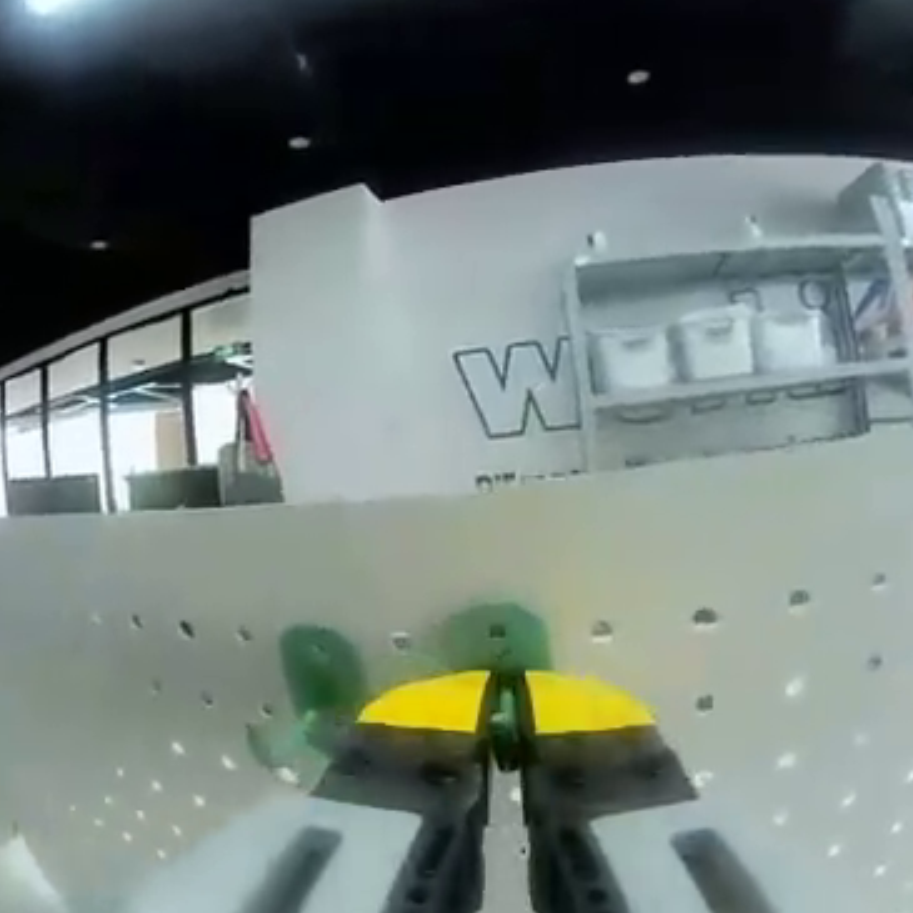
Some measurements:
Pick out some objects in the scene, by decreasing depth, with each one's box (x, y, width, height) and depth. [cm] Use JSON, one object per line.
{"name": "large black monitor", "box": [128, 465, 95, 45], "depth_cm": 309.1}
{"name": "white storage bin", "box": [590, 328, 85, 65], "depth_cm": 195.4}
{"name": "white storage bin", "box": [673, 305, 82, 75], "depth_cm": 187.3}
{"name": "white storage bin", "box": [755, 310, 75, 63], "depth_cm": 183.2}

